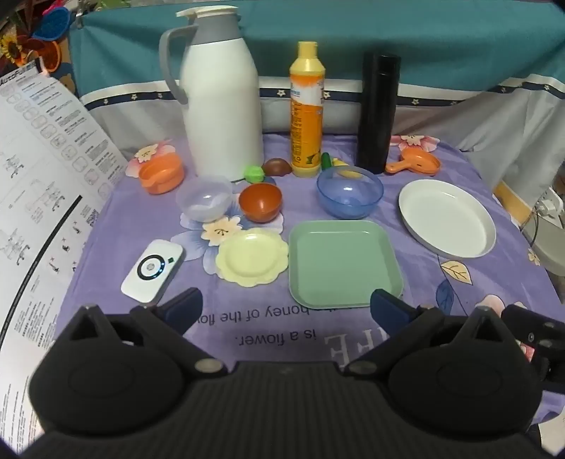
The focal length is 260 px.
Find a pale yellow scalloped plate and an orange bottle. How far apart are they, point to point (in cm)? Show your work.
Pale yellow scalloped plate: pixel (250, 258), depth ≈ 34.5 cm
Orange bottle: pixel (307, 70), depth ≈ 34.0 cm
Difference across the image ≈ 28.6 cm
Depth difference = 34.5 − 34.0 = 0.5 cm
Total distance = √(difference across the image² + depth difference²) = √(28.6² + 0.5²) = 28.6 cm
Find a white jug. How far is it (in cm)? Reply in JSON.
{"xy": [216, 93], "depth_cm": 35.9}
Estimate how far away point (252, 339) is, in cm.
26.7
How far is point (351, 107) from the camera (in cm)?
48.6
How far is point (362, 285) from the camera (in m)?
0.310
